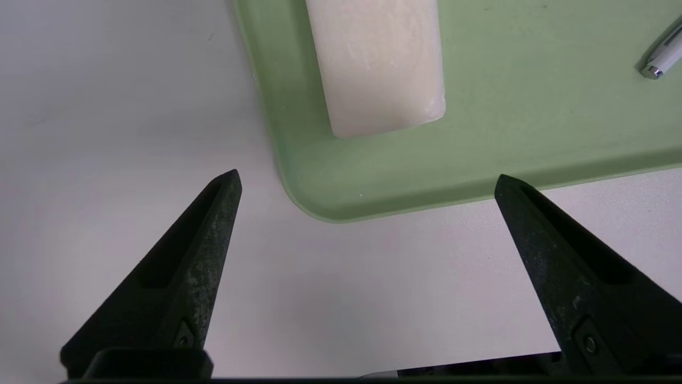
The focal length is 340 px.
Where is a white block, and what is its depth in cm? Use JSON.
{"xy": [375, 64], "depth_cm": 16.5}
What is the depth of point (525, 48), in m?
0.18
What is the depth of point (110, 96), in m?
0.21
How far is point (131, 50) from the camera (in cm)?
19.6
